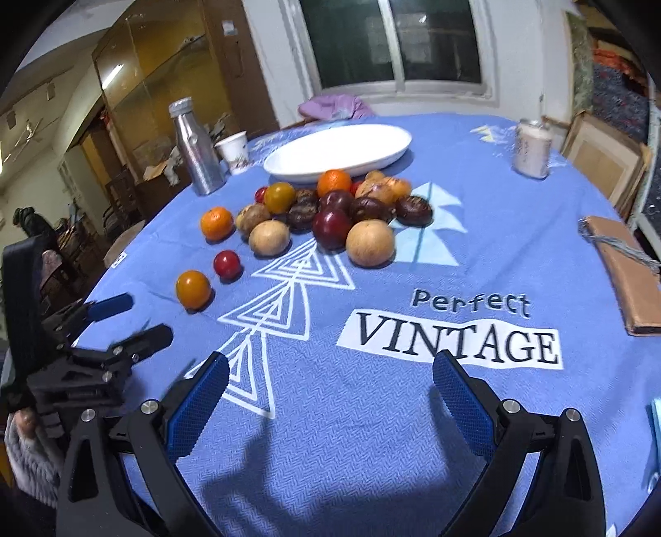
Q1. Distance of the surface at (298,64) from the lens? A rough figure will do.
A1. Close to 44 inches.

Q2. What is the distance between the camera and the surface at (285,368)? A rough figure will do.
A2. 7 inches.

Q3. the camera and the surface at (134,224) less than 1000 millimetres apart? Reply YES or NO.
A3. NO

